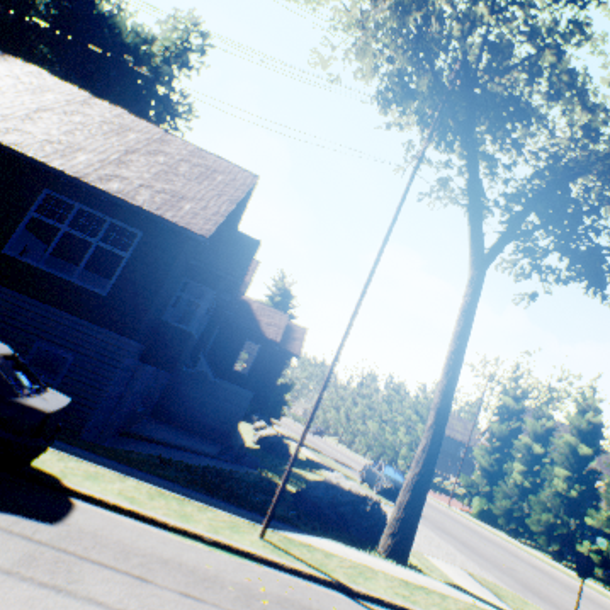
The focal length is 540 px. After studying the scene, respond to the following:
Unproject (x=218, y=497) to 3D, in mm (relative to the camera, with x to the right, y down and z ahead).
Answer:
(-1886, 4404, 13956)

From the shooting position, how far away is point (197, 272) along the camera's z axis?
1992 centimetres

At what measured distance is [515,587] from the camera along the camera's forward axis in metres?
17.8

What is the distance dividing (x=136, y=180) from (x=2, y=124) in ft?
12.8

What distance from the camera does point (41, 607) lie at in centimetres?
583

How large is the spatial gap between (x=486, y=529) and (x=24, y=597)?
3704 centimetres

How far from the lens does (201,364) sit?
31331 millimetres

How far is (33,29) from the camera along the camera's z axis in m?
39.1

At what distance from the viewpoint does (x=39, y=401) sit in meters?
9.07

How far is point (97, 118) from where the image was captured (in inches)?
810

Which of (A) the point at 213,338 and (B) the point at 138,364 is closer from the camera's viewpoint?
(B) the point at 138,364

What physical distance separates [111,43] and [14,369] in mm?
36506

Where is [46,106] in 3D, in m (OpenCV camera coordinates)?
(-8.61, -6.89, 19.55)

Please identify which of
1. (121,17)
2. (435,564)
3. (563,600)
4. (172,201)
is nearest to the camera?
(435,564)

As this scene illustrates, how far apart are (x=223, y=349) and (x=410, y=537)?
23.6 metres

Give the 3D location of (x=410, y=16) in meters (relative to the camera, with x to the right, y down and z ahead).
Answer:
(3.77, -10.44, 18.19)

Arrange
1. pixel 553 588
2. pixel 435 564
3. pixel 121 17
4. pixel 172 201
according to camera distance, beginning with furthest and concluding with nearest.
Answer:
1. pixel 121 17
2. pixel 553 588
3. pixel 172 201
4. pixel 435 564

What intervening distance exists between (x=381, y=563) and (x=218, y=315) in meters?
20.5

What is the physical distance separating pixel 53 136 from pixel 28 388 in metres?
11.5

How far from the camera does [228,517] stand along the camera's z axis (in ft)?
38.5

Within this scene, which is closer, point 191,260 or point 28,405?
point 28,405

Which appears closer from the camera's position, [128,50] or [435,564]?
[435,564]

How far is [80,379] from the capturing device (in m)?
16.1
